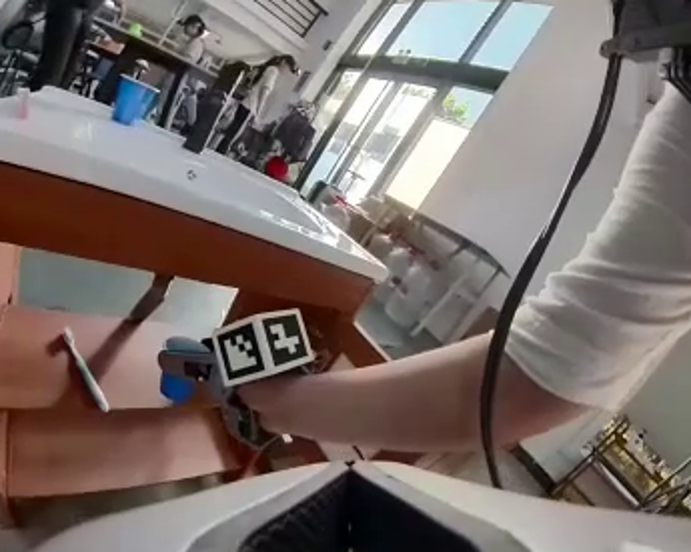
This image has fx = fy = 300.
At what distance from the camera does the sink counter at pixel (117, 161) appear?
~0.8 ft
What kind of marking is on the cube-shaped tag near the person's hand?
Black and white square fiducial pattern
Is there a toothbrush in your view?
Yes, on the shelf below the sink.
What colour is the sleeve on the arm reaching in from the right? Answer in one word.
White
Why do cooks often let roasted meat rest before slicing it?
Resting helps the meat keep more of its juices when it is cut.
